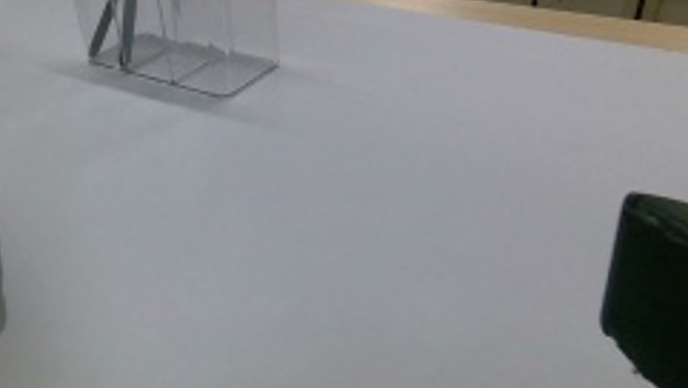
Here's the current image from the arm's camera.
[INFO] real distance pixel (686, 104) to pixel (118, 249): 29 cm
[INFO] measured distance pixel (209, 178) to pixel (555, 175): 16 cm
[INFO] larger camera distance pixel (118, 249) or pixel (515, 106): pixel (515, 106)
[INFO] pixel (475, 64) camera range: 38 cm
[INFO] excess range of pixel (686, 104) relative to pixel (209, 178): 5 cm
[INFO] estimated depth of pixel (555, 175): 29 cm
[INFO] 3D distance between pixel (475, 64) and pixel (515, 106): 5 cm
